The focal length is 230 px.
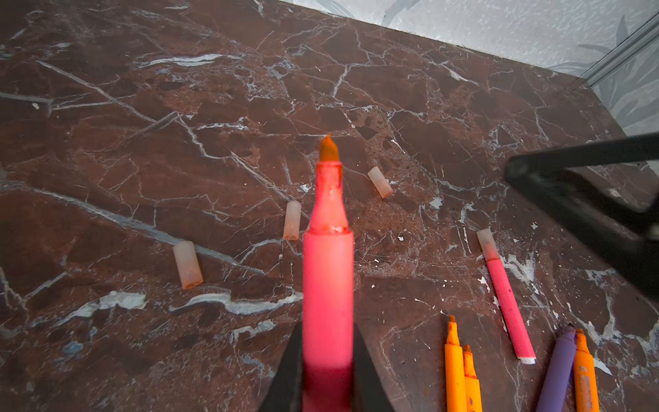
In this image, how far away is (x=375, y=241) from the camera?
0.854 ft

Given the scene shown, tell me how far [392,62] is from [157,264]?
0.45 meters

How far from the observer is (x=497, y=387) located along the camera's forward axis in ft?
0.74

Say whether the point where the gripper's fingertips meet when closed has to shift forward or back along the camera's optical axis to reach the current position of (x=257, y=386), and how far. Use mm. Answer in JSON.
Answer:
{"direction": "forward", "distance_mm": 89}

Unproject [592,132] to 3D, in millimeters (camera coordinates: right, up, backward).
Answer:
(562, 145, -490)

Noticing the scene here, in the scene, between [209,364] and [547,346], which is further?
[547,346]

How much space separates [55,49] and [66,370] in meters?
0.32

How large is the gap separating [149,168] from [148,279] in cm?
10.6

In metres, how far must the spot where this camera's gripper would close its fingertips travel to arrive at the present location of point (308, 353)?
0.03

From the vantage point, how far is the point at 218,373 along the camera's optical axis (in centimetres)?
18.0

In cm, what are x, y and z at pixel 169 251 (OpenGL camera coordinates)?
(-14.3, -3.9, -20.7)

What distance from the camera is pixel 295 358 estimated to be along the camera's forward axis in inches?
2.89

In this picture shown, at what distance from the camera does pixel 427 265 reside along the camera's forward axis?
263mm

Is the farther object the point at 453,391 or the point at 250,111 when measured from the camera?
the point at 250,111

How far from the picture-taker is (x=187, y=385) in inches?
6.82

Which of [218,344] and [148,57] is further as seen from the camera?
[148,57]

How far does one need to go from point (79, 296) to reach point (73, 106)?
0.626 feet

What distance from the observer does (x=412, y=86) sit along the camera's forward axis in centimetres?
40.2

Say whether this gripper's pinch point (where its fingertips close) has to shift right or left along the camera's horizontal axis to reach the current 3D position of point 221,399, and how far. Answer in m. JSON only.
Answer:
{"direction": "left", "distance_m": 0.080}

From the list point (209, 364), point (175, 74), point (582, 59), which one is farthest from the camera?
point (582, 59)

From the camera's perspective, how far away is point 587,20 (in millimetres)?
522

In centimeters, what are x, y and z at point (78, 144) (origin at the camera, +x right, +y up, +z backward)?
(-24.7, 5.6, -22.8)

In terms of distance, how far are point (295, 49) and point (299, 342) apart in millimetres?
401

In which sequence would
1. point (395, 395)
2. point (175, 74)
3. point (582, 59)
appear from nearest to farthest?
point (395, 395)
point (175, 74)
point (582, 59)

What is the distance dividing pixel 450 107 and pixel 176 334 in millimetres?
474

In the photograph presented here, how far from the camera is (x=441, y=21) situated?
50.0 centimetres

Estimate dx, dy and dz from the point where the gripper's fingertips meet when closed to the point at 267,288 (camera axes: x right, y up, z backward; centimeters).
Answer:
(-5.6, -2.1, -11.9)
